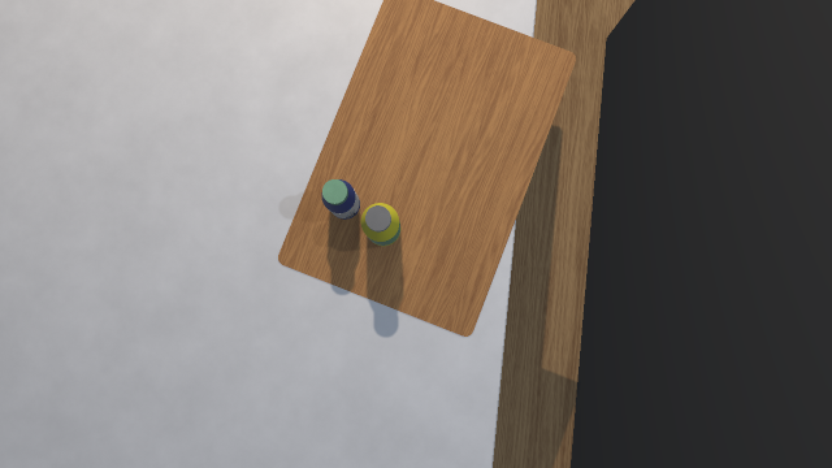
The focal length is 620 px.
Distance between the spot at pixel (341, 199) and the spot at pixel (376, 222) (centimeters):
5.5cm
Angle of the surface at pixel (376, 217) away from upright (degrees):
90 degrees
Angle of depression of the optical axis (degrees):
85 degrees
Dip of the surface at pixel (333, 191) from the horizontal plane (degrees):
0 degrees
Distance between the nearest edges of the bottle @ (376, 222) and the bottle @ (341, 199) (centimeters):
1.9cm
